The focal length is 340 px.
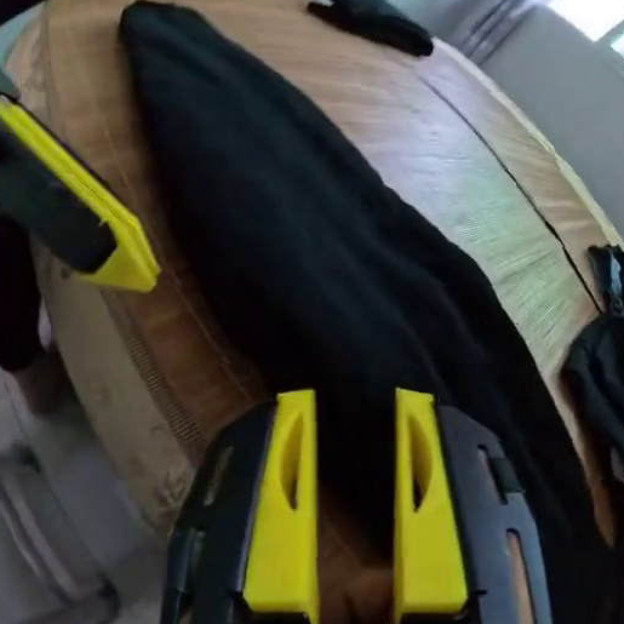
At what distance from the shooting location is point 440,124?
0.75 m

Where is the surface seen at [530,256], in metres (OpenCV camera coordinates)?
(0.432, -0.138, 0.603)

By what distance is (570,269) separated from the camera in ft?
2.19

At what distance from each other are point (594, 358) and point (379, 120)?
0.62m

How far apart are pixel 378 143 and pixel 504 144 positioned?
61.3cm

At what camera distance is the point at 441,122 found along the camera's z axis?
2.490 feet

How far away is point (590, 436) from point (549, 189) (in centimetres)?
82.4

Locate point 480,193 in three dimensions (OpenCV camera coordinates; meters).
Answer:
(0.333, -0.264, 0.641)

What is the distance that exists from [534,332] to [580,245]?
560mm

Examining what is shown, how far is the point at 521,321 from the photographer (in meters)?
0.48

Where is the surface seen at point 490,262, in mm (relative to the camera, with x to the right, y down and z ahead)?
(293, -98, 525)

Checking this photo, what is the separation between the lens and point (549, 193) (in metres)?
0.87

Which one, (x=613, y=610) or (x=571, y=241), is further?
(x=571, y=241)

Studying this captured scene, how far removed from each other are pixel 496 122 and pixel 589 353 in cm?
91.2

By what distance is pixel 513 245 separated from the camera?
0.59m

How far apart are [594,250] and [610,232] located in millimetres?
539

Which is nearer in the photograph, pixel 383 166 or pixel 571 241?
pixel 383 166

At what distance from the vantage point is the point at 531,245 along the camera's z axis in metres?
0.63

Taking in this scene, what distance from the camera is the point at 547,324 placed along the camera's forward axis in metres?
0.51

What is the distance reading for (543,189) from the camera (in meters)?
0.86
